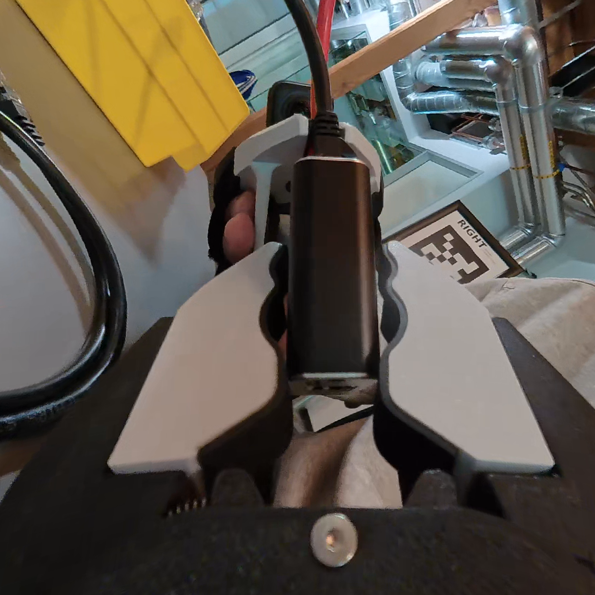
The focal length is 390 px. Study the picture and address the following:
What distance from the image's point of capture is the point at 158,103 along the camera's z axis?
32.2 cm

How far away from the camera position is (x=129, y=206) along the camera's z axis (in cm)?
26.4

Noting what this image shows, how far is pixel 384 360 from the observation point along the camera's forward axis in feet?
0.268

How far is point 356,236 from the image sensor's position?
99 millimetres

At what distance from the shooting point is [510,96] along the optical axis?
2.441 metres

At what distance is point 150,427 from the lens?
0.073 metres

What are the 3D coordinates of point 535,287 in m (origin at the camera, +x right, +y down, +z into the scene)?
(0.230, -0.012, 0.351)

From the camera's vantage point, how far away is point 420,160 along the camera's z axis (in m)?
4.046

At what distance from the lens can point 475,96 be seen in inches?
123.58

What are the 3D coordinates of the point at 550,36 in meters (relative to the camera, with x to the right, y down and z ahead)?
(2.009, -2.075, 2.744)

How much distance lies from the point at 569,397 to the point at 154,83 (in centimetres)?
35.0

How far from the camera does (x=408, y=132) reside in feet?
14.330

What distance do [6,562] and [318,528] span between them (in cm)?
4.1

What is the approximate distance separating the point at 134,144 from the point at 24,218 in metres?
0.204

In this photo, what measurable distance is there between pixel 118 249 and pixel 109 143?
0.424 feet

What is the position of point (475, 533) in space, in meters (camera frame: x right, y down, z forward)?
(0.023, 0.030, 0.050)

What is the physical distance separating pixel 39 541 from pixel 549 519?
0.231 feet
